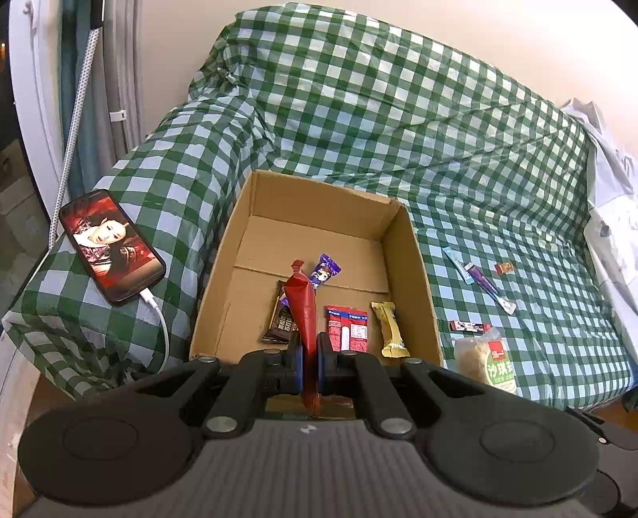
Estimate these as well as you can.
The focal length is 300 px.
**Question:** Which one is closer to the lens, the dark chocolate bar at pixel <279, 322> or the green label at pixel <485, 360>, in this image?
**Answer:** green label

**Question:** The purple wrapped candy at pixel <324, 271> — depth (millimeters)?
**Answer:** 445

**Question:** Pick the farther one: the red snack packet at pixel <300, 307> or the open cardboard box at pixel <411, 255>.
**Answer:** open cardboard box

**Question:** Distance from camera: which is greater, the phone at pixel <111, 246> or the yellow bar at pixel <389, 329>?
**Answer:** yellow bar

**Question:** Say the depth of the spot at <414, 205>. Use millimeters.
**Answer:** 742

